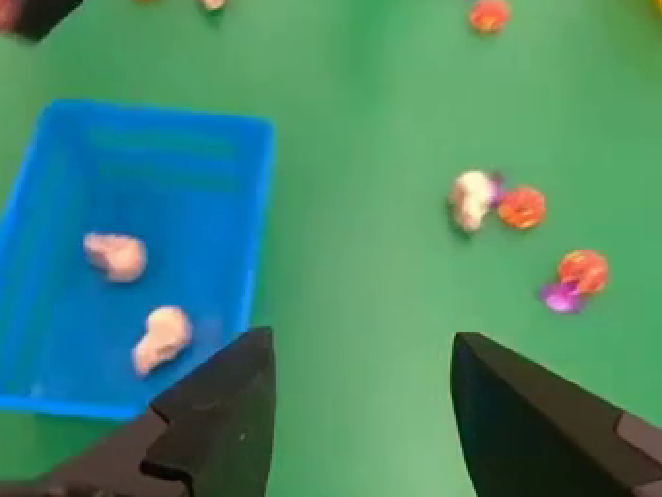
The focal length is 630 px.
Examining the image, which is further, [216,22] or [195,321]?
[216,22]

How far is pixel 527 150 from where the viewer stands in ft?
1.293

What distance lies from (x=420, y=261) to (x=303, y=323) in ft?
0.245

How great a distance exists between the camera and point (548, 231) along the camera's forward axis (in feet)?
1.205

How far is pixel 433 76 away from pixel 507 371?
357 mm

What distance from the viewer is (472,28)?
442mm

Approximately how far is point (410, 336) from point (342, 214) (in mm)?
80

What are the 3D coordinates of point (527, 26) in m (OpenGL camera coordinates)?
(0.138, 0.157, -0.448)

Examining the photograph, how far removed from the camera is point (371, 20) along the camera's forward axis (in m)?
0.436

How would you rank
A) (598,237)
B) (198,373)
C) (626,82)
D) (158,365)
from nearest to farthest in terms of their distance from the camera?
(198,373), (158,365), (598,237), (626,82)

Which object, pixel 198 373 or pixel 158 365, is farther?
pixel 158 365

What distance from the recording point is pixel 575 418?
0.072 meters

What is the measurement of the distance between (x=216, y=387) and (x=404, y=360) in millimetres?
249

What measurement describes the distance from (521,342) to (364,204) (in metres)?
0.114

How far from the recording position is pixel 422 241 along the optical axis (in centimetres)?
35.5

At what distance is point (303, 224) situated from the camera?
0.352 metres

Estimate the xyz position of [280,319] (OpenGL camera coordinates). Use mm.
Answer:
(-26, -37, -325)

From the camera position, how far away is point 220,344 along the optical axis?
1.004ft

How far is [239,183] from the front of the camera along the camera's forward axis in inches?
13.20

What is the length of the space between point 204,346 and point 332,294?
7.3cm

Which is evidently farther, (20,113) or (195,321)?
(20,113)

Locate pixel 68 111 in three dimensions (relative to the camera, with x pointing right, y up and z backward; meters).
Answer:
(-0.128, 0.067, -0.301)

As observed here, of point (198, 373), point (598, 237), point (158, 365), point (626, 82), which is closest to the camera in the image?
point (198, 373)
